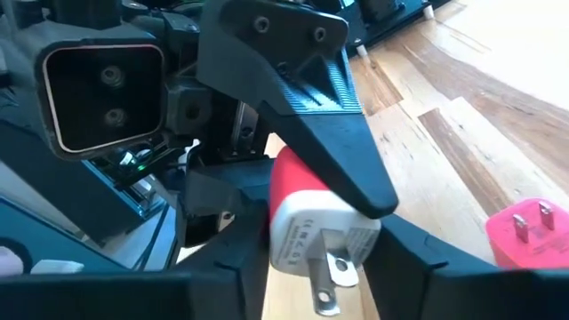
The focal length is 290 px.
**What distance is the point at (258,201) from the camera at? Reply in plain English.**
It's 102mm away.

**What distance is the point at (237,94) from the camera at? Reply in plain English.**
It's 95mm away.

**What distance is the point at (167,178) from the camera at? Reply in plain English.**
It's 1408mm away.

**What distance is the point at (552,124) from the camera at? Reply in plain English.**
It's 211mm away.

